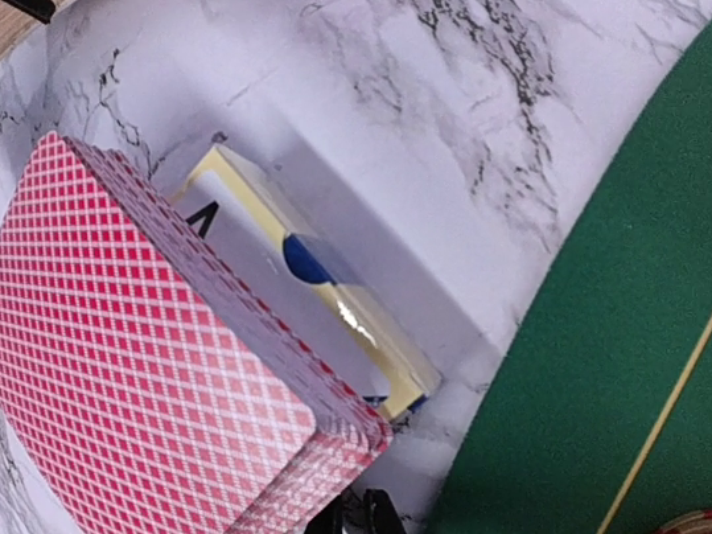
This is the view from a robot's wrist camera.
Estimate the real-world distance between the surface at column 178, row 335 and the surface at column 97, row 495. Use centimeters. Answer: Just about 4.2 centimetres.
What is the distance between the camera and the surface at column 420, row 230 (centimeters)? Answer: The surface at column 420, row 230 sits about 9.6 centimetres away.
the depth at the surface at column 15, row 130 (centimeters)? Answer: 14.7 centimetres from the camera.
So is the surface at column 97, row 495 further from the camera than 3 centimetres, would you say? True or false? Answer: true
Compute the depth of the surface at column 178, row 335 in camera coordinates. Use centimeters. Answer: Around 6.9 centimetres.
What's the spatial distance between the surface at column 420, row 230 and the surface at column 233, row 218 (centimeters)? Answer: ~3.9 centimetres
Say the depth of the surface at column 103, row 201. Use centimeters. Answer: Roughly 7.7 centimetres from the viewpoint.
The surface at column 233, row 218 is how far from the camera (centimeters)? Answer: The depth is 8.7 centimetres.
